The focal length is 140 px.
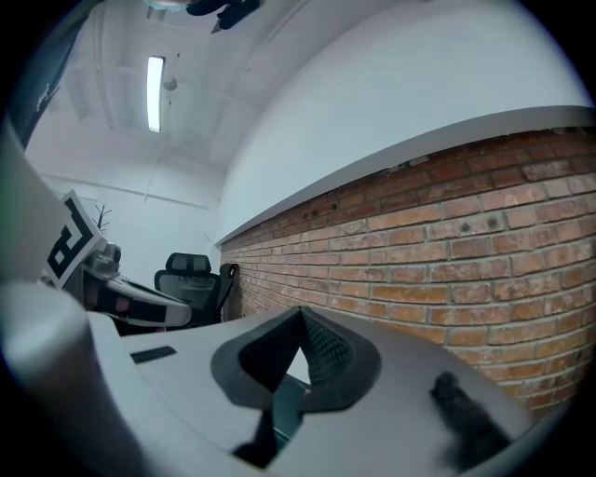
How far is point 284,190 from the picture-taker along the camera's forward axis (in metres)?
0.680

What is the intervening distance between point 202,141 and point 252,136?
1280 mm

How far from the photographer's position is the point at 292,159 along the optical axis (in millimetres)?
668

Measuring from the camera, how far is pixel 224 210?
6.521 ft

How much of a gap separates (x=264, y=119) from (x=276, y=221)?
1358 millimetres

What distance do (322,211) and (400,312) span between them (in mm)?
515

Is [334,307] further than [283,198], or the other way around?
[283,198]

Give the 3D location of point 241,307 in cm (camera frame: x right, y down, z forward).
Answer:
(-60.9, 70.3, 130.0)

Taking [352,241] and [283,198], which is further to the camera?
[283,198]

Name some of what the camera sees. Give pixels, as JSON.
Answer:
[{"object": "green box", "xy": [288, 405]}]

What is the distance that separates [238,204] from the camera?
4.395ft

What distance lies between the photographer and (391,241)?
40.7 cm

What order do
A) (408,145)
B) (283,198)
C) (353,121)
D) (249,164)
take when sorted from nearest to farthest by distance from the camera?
(408,145) → (353,121) → (283,198) → (249,164)

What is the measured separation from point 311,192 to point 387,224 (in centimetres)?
33.9

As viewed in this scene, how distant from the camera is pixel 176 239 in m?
2.116

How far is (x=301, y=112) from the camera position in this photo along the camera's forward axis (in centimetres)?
70.1

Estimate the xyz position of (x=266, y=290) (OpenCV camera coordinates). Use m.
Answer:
(-0.242, 0.359, 0.949)

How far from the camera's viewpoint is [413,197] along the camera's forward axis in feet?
1.191
